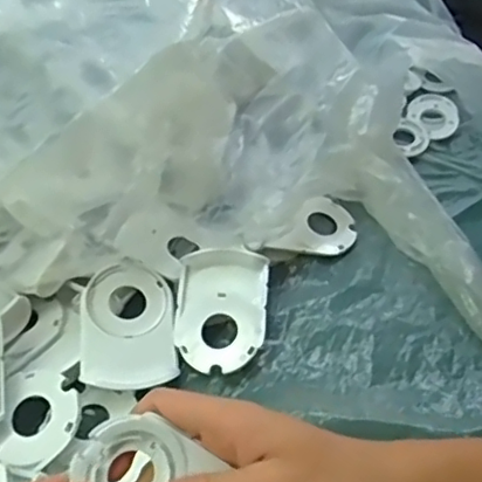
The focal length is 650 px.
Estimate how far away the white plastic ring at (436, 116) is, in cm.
57.9
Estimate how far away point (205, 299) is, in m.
0.404
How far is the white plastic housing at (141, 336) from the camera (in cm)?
40.9
